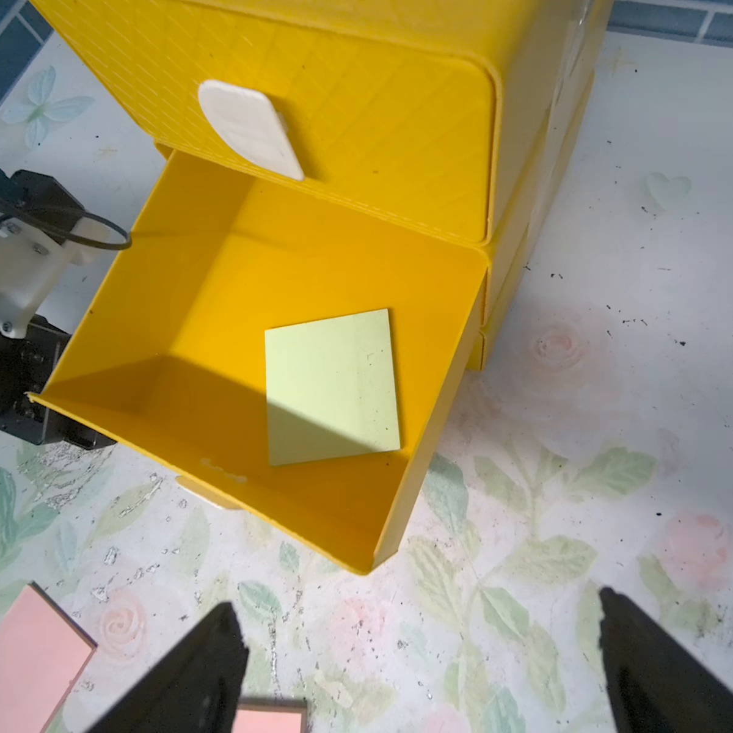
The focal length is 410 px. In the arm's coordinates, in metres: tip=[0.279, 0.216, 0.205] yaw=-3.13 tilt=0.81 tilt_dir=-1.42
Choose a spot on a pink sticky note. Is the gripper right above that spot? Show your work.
Pink sticky note: pixel (23, 673)
Spot straight below the gripper: (454, 564)
Error right in the picture ≈ -0.311 m
Error up in the picture ≈ -0.072 m
Picture right, in the arm's axes = (cos(yaw), sin(yaw)) = (cos(-3.13), sin(-3.13)) = (-1.000, -0.012)
Picture up, in the arm's axes = (-sin(yaw), cos(yaw)) = (0.012, -1.000)
Move = error right × picture right + error up × picture up = -0.311 × (-1.000, -0.012) + (-0.072) × (0.012, -1.000) = (0.310, 0.076) m
Target = tip + move = (0.279, 0.216) + (0.310, 0.076) = (0.589, 0.292) m
Distance to move = √(0.310² + 0.076²) = 0.319 m
Lined up (within 0.02 m)? 0.319 ≥ 0.02, so no
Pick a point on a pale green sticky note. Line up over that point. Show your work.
Pale green sticky note: pixel (328, 360)
Spot straight below the gripper: (454, 564)
Error right in the picture ≈ -0.066 m
Error up in the picture ≈ 0.106 m
Picture right, in the arm's axes = (cos(yaw), sin(yaw)) = (cos(-3.13), sin(-3.13)) = (-1.000, -0.012)
Picture up, in the arm's axes = (-sin(yaw), cos(yaw)) = (0.012, -1.000)
Move = error right × picture right + error up × picture up = -0.066 × (-1.000, -0.012) + 0.106 × (0.012, -1.000) = (0.067, -0.105) m
Target = tip + move = (0.279, 0.216) + (0.067, -0.105) = (0.346, 0.111) m
Distance to move = √(0.067² + (-0.105)²) = 0.125 m
Lined up before moving (within 0.02 m)? 0.125 ≥ 0.02, so no
